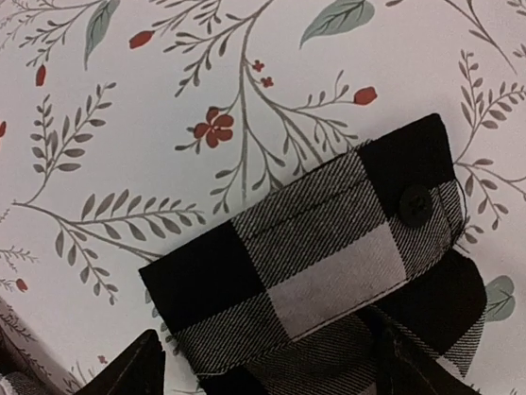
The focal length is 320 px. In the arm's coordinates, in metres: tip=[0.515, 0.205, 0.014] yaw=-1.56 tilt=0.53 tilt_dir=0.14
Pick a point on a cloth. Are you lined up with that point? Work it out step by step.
Cloth: pixel (266, 299)
Going straight down, the gripper lands at: (269, 346)
Offset right in the picture ≈ 0.000 m
Offset up in the picture ≈ 0.019 m
Picture right, in the arm's axes = (cos(yaw), sin(yaw)) = (cos(-1.56), sin(-1.56)) = (0.011, -1.000)
Picture up, in the arm's axes = (-sin(yaw), cos(yaw)) = (1.000, 0.011)
Move = offset right · picture right + offset up · picture up = 0.000 · (0.011, -1.000) + 0.019 · (1.000, 0.011) = (0.019, 0.000) m
Goal = tip + move = (0.515, 0.205) + (0.019, 0.000) = (0.534, 0.205) m
Length of the move = √(0.019² + 0.000²) = 0.019 m
Lined up (within 0.02 m)? 0.019 < 0.02, so yes
